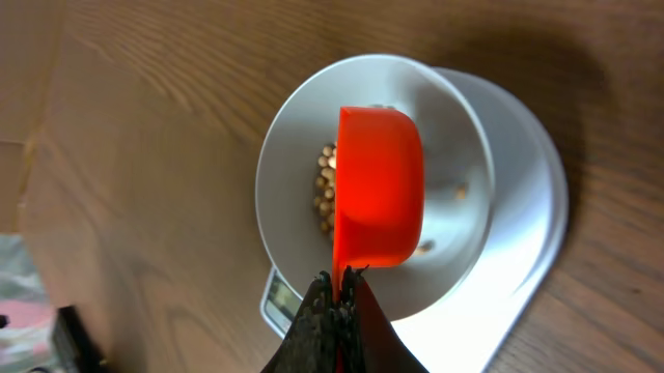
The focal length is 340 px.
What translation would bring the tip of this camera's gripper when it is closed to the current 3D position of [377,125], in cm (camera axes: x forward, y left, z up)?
(1.0, -1.5, 5.3)

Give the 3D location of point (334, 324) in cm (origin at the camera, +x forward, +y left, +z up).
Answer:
(7.2, -0.1, -3.0)

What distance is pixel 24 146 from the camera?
0.687m

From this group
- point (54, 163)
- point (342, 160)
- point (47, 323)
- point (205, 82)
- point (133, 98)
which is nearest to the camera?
point (342, 160)

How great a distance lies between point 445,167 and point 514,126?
3.5cm

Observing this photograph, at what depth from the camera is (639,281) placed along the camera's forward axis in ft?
0.511

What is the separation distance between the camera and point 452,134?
0.524 feet

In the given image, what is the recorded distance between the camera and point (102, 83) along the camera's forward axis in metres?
0.510

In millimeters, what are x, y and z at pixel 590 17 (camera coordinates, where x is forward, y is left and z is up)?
(171, -134, 86)

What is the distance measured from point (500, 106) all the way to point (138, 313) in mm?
455

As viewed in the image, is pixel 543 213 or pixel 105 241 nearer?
pixel 543 213

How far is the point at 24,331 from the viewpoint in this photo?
0.845 m

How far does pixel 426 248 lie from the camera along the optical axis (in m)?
0.171

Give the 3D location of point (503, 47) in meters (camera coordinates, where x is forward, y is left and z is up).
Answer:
(0.194, -0.101, 0.080)

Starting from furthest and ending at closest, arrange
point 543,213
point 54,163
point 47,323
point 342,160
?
point 47,323 → point 54,163 → point 543,213 → point 342,160

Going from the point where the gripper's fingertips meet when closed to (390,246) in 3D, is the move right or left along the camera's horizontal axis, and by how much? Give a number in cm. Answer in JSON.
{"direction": "right", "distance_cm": 1.8}

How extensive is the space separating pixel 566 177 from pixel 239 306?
0.901 feet

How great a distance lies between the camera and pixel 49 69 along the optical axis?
65.9 centimetres

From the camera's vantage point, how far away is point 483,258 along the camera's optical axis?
15.9 cm

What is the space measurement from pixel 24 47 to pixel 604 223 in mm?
884

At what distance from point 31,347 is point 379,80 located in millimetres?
1181

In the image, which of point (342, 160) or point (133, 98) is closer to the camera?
point (342, 160)

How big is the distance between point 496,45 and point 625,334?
163 millimetres

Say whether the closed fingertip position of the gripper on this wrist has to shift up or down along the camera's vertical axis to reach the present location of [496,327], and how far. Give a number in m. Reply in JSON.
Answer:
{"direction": "down", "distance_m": 0.038}

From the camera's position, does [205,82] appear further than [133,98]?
No

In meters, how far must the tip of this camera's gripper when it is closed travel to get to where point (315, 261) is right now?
0.090

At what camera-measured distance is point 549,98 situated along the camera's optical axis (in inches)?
7.07
